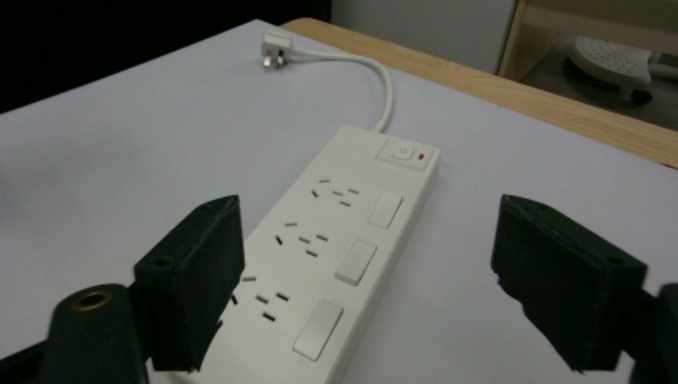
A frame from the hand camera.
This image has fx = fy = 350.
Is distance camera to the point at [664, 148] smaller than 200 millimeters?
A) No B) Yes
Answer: A
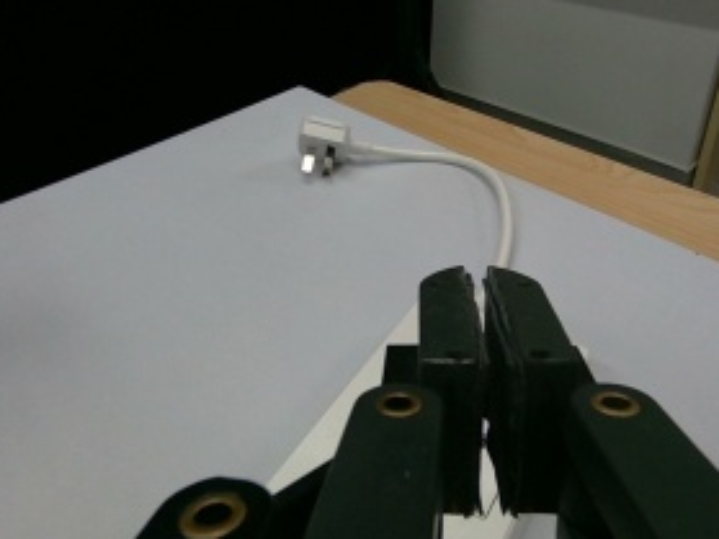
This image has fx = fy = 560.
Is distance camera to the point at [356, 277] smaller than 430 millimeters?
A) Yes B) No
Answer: A
